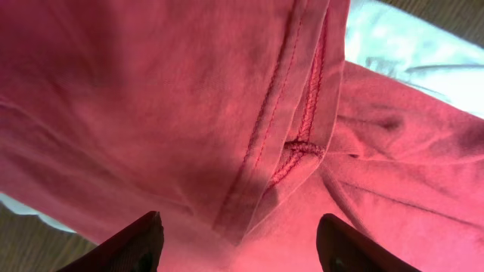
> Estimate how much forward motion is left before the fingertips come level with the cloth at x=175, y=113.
around 4.5 centimeters
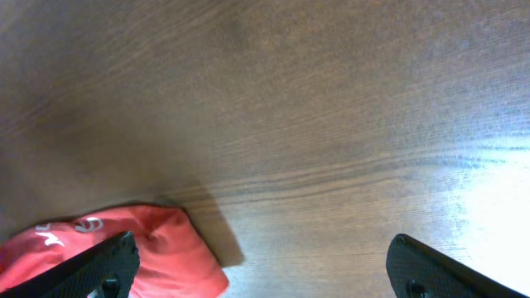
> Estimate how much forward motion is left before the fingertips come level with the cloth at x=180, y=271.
around 13.6 centimeters
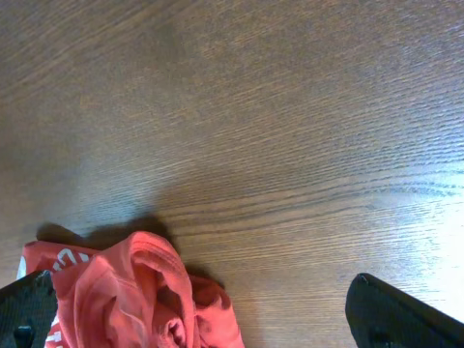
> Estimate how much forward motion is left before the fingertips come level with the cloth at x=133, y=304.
around 10.9 centimeters
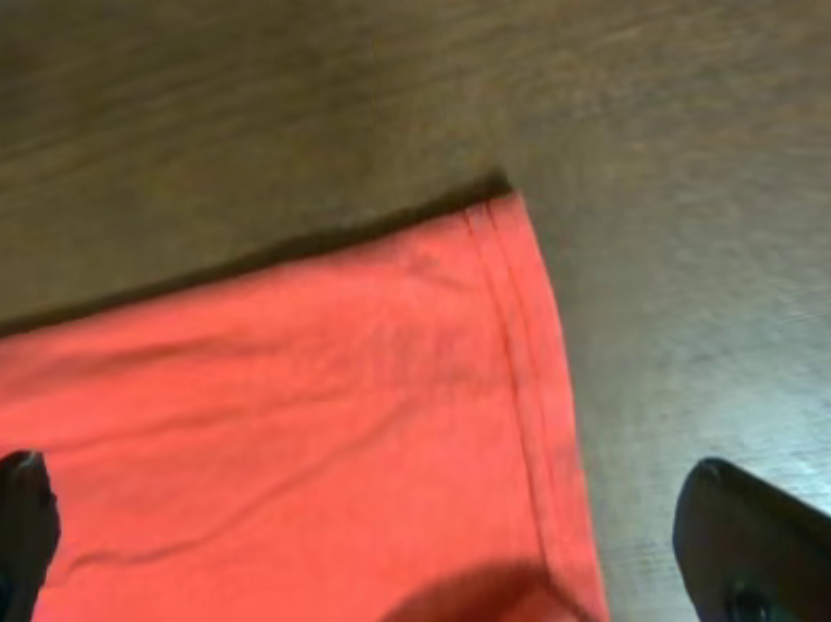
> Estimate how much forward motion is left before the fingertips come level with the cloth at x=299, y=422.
around 7.8 centimeters
